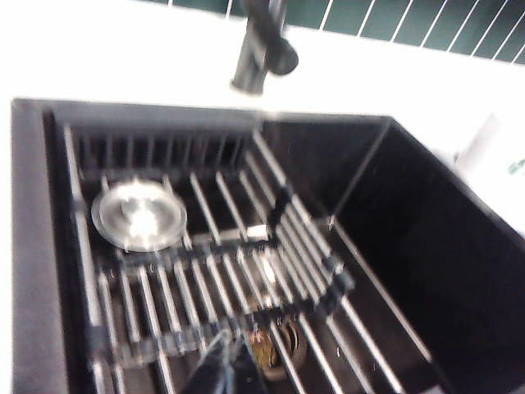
Relative to the jaws, the side-to-side position of the round metal strainer at <139, 215> is 11.7 cm to the left.
The along-axis distance from the fingertips to the round metal strainer at <139, 215> works out to 23.6 cm.
